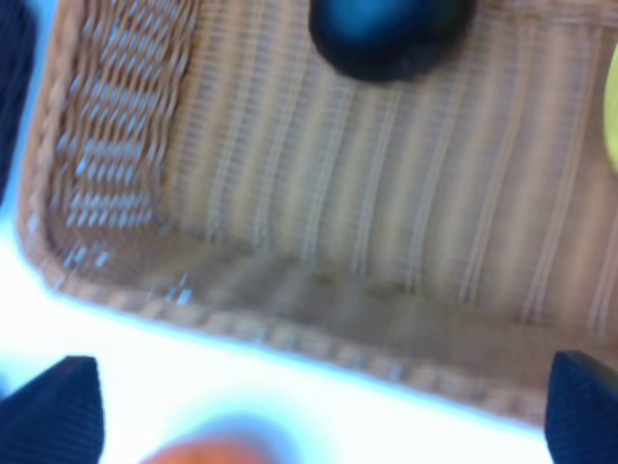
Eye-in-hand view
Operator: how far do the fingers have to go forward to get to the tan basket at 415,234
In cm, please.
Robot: 13.3 centimeters
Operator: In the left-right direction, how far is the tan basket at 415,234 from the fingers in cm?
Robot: Right 4.2 centimeters
